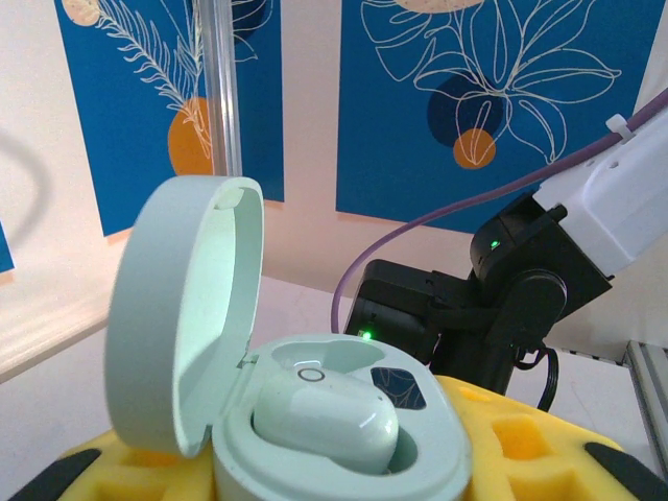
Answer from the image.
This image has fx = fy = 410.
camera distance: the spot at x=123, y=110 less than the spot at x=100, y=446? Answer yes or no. no
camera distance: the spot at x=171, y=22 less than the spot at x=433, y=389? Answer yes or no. no
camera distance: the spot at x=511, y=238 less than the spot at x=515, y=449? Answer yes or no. no
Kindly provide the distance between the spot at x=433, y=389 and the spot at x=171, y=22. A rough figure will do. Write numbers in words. seven hundred forty-nine millimetres
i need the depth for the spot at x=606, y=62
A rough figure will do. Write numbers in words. five hundred seventeen millimetres
